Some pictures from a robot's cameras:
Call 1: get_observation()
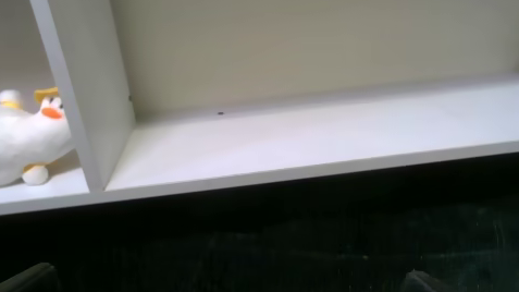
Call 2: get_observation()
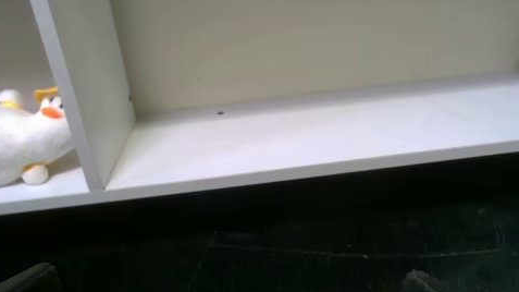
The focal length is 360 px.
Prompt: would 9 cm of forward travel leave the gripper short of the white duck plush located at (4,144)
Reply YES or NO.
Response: YES.

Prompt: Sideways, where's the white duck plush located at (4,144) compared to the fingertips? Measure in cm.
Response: Left: 20.4 cm.

